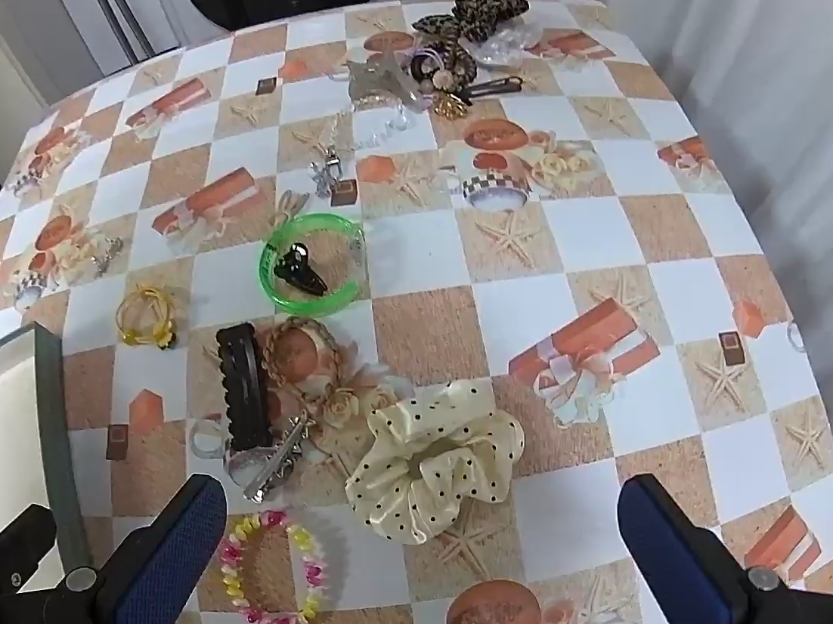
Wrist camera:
### What camera-frame translation would place the black hair clip at 244,384 exactly where the cream polka-dot scrunchie at 433,467 is (left/right, up/down, forward/back)?
right by 11.8 centimetres, down by 3.8 centimetres, back by 4.8 centimetres

### In comparison with the cream polka-dot scrunchie, is the silver clip at 278,463 positioned left or right in the photo?
left

